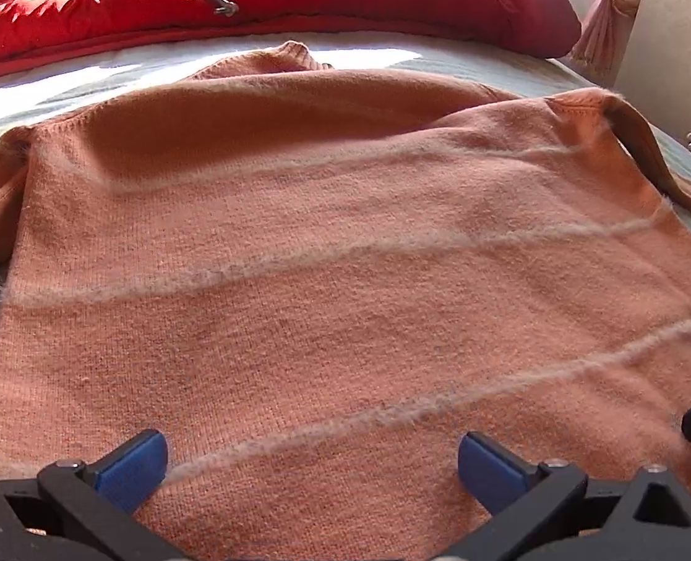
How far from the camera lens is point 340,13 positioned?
682mm

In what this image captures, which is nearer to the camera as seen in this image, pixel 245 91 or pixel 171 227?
pixel 171 227

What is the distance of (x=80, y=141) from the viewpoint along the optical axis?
0.787 feet

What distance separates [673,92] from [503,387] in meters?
1.929

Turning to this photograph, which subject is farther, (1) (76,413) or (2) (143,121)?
(2) (143,121)

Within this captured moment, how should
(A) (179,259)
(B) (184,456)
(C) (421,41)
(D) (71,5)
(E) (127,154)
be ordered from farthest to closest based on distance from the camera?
(C) (421,41)
(D) (71,5)
(E) (127,154)
(A) (179,259)
(B) (184,456)

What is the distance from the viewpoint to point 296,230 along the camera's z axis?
0.231m

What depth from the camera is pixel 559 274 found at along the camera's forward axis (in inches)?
9.55

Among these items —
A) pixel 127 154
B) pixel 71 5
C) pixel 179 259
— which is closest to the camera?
pixel 179 259

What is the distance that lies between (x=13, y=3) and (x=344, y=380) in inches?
30.69

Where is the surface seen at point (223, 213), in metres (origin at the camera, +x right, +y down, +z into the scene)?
(-0.064, -0.036, 0.237)

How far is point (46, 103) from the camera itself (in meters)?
0.395

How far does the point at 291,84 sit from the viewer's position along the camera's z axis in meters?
0.313

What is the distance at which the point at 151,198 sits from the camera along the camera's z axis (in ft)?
0.790

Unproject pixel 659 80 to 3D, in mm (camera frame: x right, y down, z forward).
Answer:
(1290, -851, 1437)

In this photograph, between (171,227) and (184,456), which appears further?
(171,227)

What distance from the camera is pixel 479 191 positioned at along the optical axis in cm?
27.7

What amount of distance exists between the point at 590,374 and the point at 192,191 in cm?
22.9

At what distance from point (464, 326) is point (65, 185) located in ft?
0.704

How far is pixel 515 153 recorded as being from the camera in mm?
331

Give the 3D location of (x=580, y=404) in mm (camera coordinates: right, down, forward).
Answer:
(101, 50, 173)

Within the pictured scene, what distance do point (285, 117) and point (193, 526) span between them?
26.7cm
